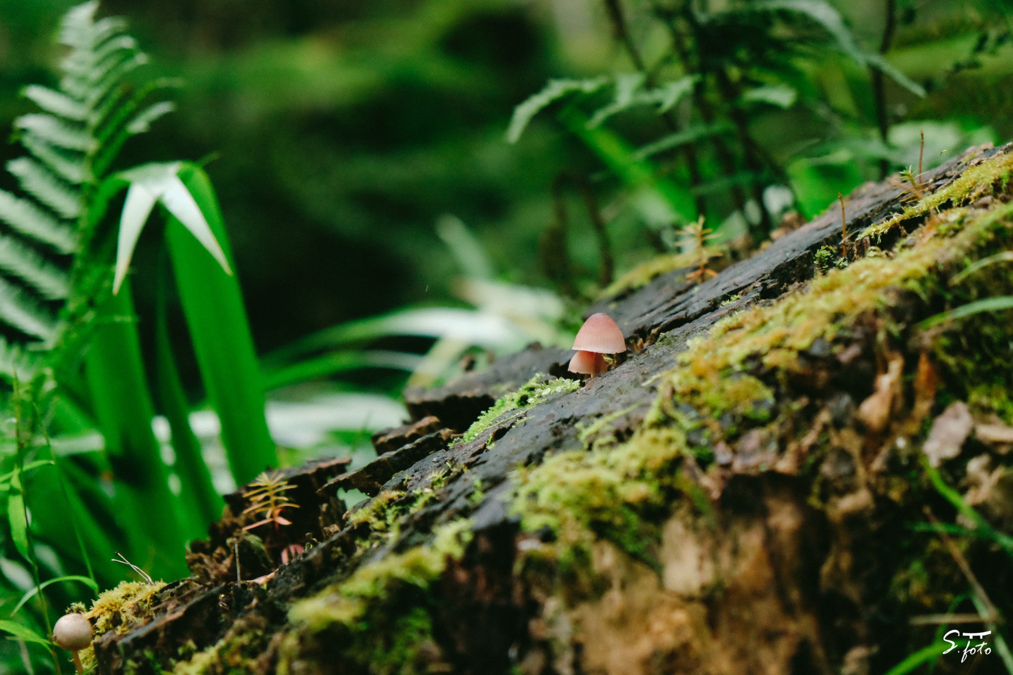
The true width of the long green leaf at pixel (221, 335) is 2cm.
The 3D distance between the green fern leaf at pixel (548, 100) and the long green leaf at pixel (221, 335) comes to 17cm.
